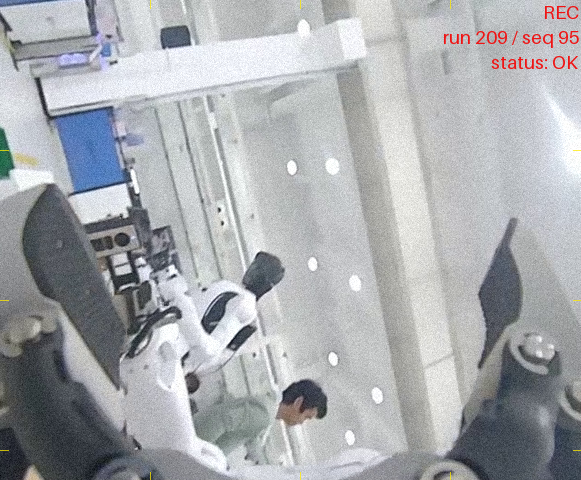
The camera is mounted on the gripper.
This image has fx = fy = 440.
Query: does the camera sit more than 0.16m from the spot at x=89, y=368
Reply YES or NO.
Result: NO.
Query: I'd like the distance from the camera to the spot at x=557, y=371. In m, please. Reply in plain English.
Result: 0.08m, roughly.
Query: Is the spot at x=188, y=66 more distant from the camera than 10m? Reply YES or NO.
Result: NO.
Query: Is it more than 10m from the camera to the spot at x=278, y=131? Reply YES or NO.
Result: NO.
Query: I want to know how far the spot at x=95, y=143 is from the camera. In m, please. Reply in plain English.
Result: 6.03m.
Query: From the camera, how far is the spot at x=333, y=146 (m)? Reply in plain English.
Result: Looks like 6.58m.
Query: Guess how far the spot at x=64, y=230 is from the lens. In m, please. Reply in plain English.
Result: Depth: 0.10m.
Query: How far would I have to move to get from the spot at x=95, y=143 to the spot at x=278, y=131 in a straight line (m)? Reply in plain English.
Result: roughly 2.86m
